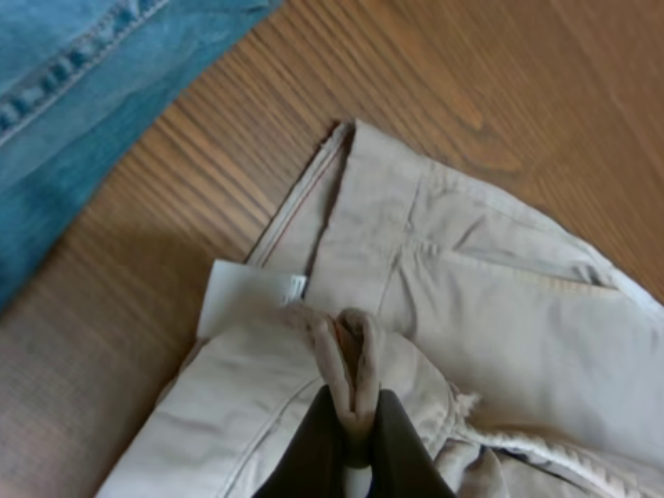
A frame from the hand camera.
What's the range from the camera to the point at (170, 423)?
=> 19.7 centimeters.
What's the distance between the point at (264, 62) and the point at (170, 423)?
=> 16.8 centimeters.
Checking: how far is the point at (370, 299) from the point at (257, 291)?
=> 5.8 centimeters.
Could you check which is nearer to the camera, the point at (115, 65) or the point at (370, 299)?
=> The point at (115, 65).
If you measured from the camera, how much farther would the point at (404, 269) be than the point at (82, 205)?
=> 5.3 centimeters.
how about the point at (264, 62), is it farther than 40 centimeters from the camera
True or false?
=> False.
please estimate depth for the point at (257, 291)
=> 22.0 centimeters.
Tell me the distance between the point at (115, 65) and the point at (82, 205).
=> 5.9 centimeters.
